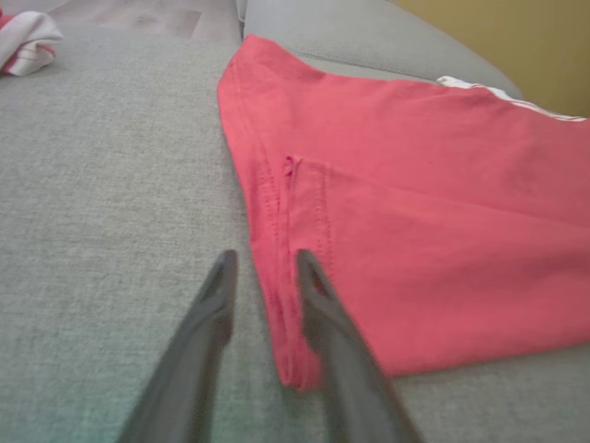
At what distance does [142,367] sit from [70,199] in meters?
0.080

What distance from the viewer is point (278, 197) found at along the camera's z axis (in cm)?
13.0

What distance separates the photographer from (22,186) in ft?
0.386

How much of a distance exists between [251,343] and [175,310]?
2.9 cm

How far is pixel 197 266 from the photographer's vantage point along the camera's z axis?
0.114 metres

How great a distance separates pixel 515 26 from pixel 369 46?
472 mm

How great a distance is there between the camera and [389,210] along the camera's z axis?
0.145 meters

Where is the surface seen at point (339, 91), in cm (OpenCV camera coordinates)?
(3.5, -10.2, 24.5)

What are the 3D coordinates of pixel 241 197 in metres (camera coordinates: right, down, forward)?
(-0.026, -0.011, 0.143)

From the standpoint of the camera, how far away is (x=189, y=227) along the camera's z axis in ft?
0.409

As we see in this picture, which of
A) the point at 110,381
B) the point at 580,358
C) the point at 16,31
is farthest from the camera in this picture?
the point at 16,31

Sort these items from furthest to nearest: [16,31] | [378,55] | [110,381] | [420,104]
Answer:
[378,55]
[420,104]
[16,31]
[110,381]

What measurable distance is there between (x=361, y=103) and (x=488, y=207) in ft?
0.382

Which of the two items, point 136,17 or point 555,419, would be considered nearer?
point 555,419

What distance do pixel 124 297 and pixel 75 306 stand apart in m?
0.016

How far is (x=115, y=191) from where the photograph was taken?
0.128 metres

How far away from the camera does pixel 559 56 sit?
2.180ft

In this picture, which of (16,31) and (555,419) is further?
(16,31)

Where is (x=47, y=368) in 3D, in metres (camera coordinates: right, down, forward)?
(-0.075, 0.044, 0.080)

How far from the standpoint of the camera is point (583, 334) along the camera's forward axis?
0.441 ft

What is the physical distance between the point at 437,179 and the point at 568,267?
0.245 ft

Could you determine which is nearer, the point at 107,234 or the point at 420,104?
the point at 107,234

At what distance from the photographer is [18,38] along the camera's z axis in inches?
6.67
